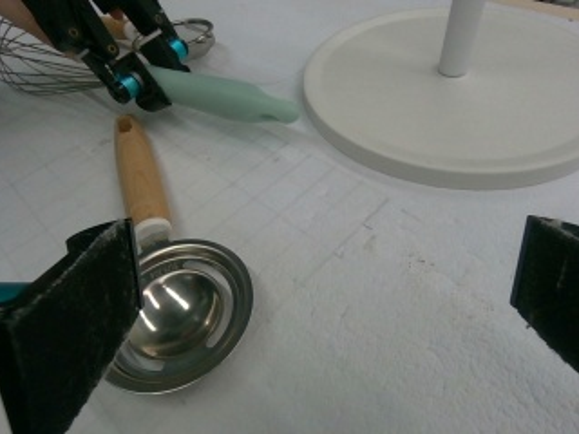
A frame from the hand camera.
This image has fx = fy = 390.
Operator: camera to the spot at pixel 462,349 distance pls
Robot: around 158 mm
Operator: Determine whether the spot at pixel 156,330 or the spot at pixel 22,102 is closer to the camera.
Robot: the spot at pixel 156,330
Operator: Checking: how far is the ladle bowl located at 172,317 from my camera right now?
Robot: around 167 mm
Operator: What depth does the camera see the spot at pixel 502,273 at?
Robot: around 178 mm
Operator: At what distance from the camera does the spot at pixel 478,313 appear?
Robot: around 167 mm
Operator: Which is the more distant of the spot at pixel 306,116 and the spot at pixel 6,46?
Robot: the spot at pixel 6,46
Operator: Could you tell me how far apart the spot at pixel 306,116 and the spot at pixel 478,313 really are?
Robot: around 165 mm
